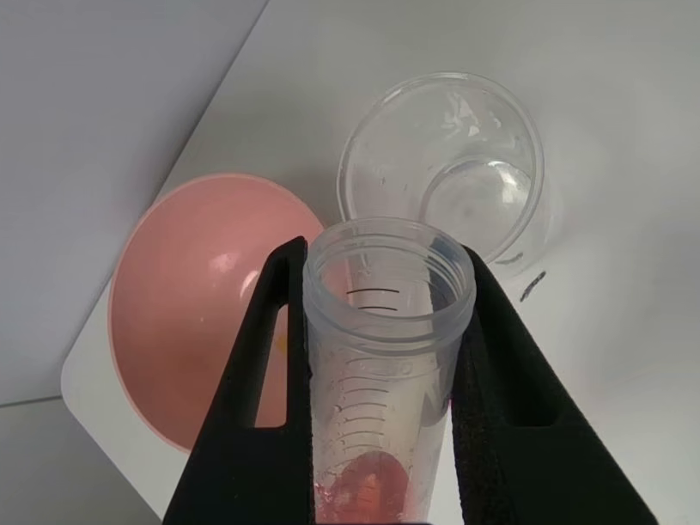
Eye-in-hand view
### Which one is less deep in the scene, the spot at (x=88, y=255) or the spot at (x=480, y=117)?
the spot at (x=480, y=117)

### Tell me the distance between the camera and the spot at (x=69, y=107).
approximately 30.7 centimetres

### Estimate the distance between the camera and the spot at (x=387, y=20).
approximately 34.6 centimetres

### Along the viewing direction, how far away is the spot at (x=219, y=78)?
approximately 38.5 centimetres

